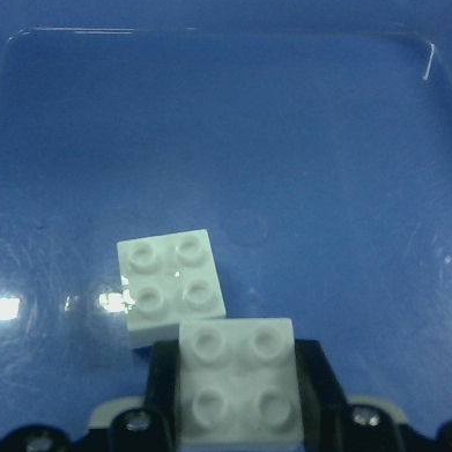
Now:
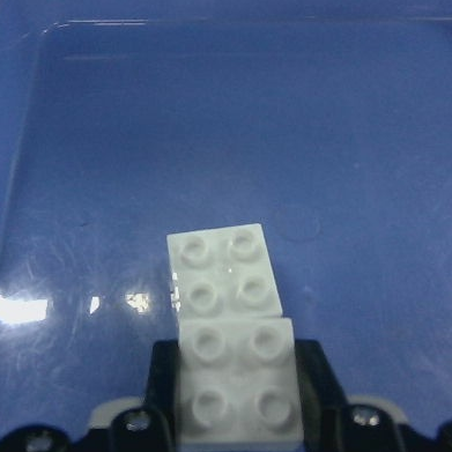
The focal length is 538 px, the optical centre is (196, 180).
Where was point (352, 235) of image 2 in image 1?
[297, 240]
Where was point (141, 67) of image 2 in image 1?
[104, 75]
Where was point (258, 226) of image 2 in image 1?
[204, 231]
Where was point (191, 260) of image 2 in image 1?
[139, 266]
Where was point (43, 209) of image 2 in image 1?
[2, 212]
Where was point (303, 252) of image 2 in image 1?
[250, 256]
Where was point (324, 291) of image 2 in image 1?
[268, 293]
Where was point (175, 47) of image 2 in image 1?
[137, 56]
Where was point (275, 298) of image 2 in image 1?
[219, 301]
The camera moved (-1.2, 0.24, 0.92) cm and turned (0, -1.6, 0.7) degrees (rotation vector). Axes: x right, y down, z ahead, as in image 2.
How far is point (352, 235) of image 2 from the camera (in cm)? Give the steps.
In image 1: (297, 240)
Lens distortion: small
Without the rotation = (297, 240) rotated by (0, 1.6, -0.7) degrees = (313, 239)
Disparity in x = 313 - 352 = -39 px
Pixels from centre = 313 - 196 = 117 px
Depth = (focal length × move right - pixels from centre × move ahead) / disparity = (538 × (-1.2) - 117 × 0.92) / (-39) = (-645.6 - 107.64) / (-39) = -753.24 / (-39) = 19.3 cm
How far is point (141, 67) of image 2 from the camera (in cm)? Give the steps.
In image 1: (104, 75)
Lens distortion: small
Without the rotation = (104, 75) rotated by (0, 1.6, -0.7) degrees = (118, 76)
Disparity in x = 118 - 141 = -23 px
Pixels from centre = 118 - 196 = -78 px
Depth = (focal length × move right - pixels from centre × move ahead) / disparity = (538 × (-1.2) - (-78) × 0.92) / (-23) = (-645.6 - (-71.76)) / (-23) = -573.84 / (-23) = 24.9 cm
